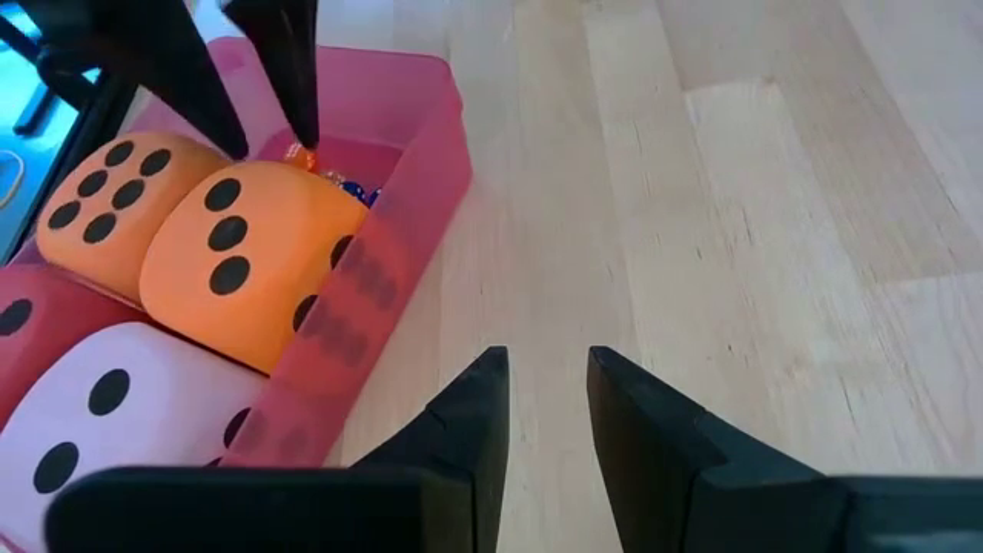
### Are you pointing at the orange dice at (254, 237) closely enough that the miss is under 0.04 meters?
Nope.

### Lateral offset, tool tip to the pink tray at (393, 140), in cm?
Left: 7.5 centimeters.

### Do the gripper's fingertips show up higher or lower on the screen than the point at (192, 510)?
Higher.

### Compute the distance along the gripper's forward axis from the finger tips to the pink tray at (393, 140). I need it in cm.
22.4 centimeters.

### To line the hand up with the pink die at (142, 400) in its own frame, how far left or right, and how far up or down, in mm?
Left: 135 millimeters / down: 43 millimeters.

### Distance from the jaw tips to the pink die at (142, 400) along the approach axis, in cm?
5.1 centimeters.

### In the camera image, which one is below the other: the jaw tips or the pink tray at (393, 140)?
The jaw tips.

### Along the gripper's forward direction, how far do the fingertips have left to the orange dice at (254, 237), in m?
0.091 meters.

